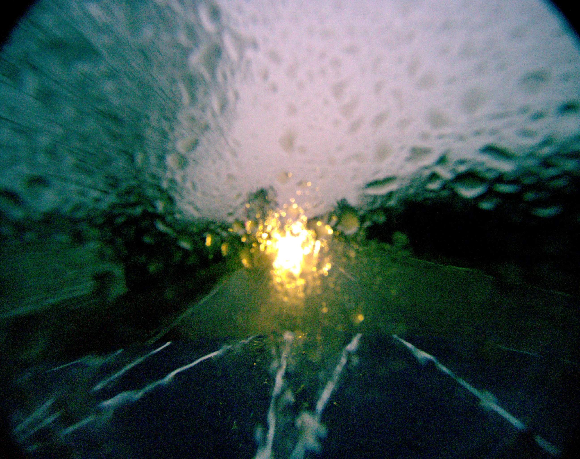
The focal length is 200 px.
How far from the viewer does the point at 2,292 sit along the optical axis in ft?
42.3

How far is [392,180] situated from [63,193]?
23423mm

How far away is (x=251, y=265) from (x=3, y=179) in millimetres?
7596

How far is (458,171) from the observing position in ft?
48.2

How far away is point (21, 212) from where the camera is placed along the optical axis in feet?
15.1

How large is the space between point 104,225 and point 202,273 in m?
3.83

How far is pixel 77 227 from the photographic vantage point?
19.5 feet

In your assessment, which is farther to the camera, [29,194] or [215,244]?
[215,244]

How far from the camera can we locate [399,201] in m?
20.6

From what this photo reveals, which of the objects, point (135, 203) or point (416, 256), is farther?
point (416, 256)

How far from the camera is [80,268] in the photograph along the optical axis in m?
21.1

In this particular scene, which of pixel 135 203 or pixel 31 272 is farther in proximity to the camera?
pixel 31 272

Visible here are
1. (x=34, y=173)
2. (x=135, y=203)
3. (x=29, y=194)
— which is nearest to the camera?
(x=29, y=194)

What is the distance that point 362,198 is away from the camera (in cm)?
4134

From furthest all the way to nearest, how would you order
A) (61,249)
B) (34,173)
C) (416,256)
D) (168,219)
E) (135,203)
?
(61,249) > (416,256) > (168,219) > (135,203) > (34,173)

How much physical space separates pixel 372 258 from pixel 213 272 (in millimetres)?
8076

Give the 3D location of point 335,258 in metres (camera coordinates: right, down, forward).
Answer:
(2.47, 1.48, 11.37)

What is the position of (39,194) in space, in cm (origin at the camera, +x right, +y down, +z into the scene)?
(-593, -87, 480)

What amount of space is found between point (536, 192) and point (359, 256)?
7850mm

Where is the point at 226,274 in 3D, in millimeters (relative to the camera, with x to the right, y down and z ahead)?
(-2618, 1734, 8256)

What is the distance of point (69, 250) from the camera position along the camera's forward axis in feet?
137

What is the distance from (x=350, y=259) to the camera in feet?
35.0

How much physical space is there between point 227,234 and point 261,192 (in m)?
23.6
